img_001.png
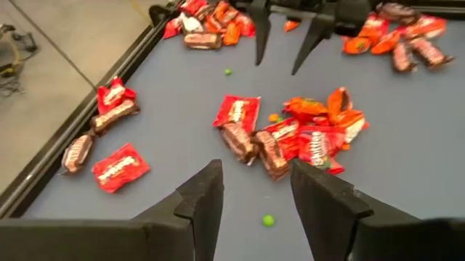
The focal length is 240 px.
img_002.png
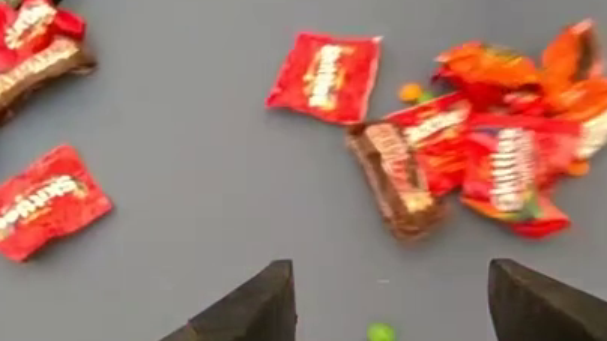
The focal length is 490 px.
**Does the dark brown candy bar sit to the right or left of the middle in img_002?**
Right.

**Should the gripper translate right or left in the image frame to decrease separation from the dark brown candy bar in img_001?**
Left.

